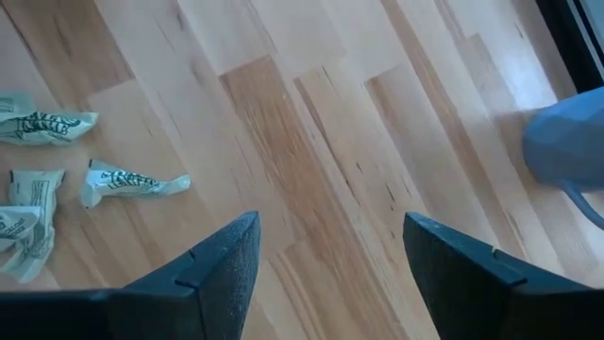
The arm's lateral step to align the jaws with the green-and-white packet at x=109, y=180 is 11.6 cm left.
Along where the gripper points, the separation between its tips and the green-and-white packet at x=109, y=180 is 5.6 cm.
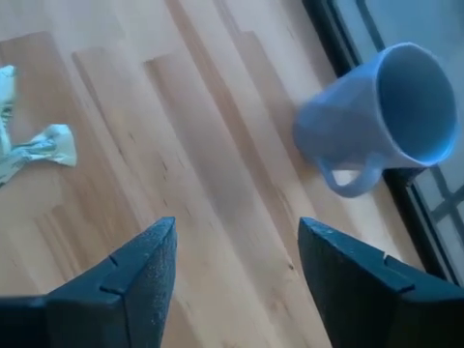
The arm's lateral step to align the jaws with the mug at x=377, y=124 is 9.8 cm right.
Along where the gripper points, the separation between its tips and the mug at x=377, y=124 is 10.6 cm.
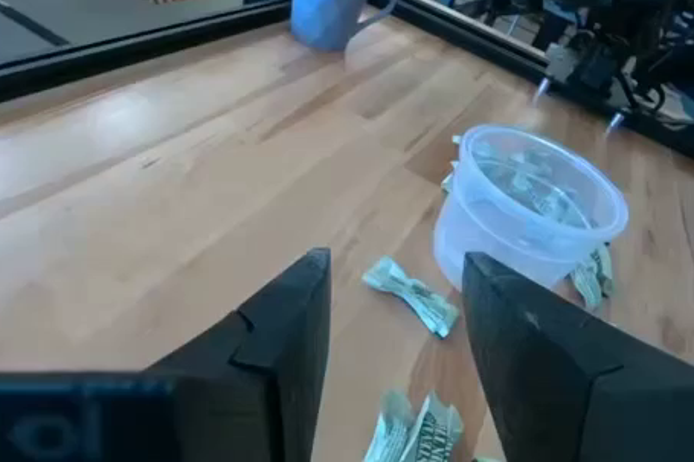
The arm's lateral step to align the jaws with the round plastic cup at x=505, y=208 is 7.5 cm right.
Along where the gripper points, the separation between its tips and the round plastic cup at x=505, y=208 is 17.1 cm.
